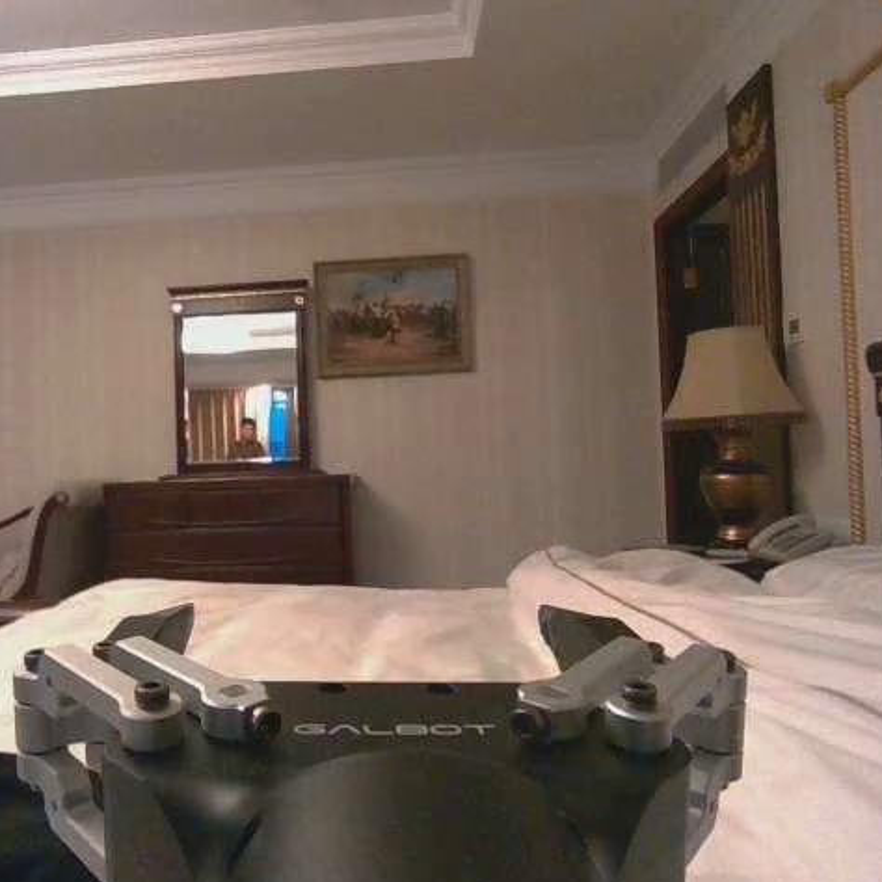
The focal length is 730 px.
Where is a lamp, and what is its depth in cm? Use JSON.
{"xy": [734, 389], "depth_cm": 214.9}
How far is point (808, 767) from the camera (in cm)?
54.2
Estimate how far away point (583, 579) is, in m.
1.236
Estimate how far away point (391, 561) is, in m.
3.543
